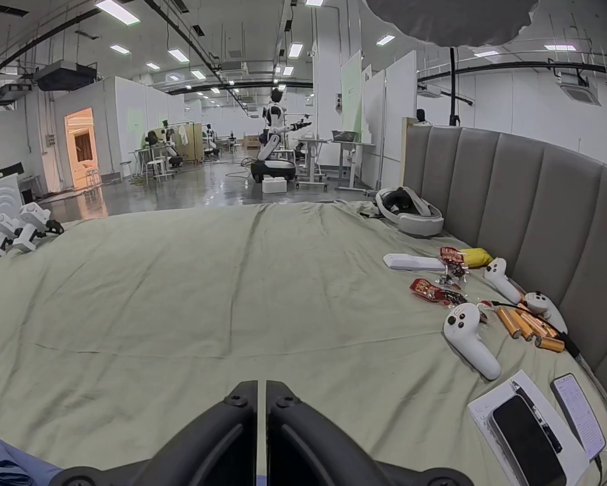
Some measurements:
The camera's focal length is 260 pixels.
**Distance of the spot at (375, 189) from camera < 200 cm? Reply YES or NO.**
NO

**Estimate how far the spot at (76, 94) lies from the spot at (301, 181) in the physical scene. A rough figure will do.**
around 669 cm

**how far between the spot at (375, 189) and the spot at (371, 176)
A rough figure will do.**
around 26 cm

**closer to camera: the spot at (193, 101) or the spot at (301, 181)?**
the spot at (301, 181)

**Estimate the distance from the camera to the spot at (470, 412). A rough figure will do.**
around 23 cm

